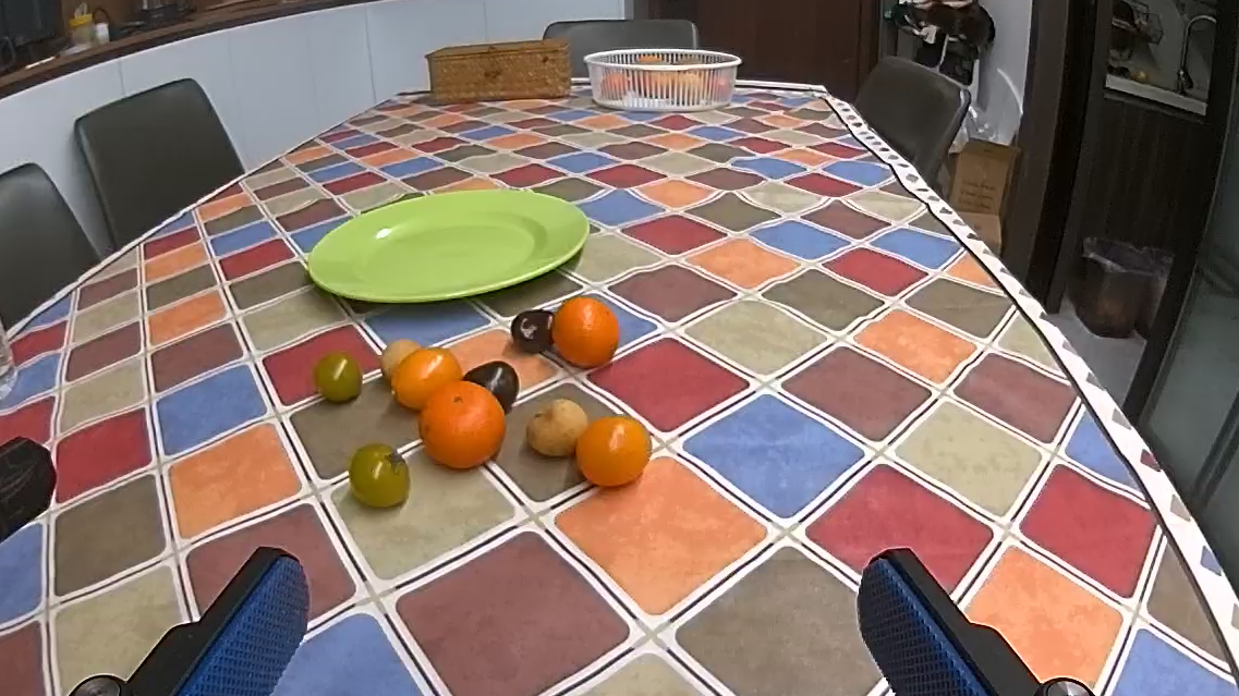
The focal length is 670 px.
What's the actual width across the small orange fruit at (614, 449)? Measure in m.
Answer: Something like 0.032m.
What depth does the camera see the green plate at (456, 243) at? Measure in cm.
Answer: The green plate at (456, 243) sits about 53.8cm away.
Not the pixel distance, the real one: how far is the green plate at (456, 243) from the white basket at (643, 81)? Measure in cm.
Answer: Roughly 60.6cm.
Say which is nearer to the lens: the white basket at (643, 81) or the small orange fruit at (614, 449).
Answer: The small orange fruit is nearer the lens.
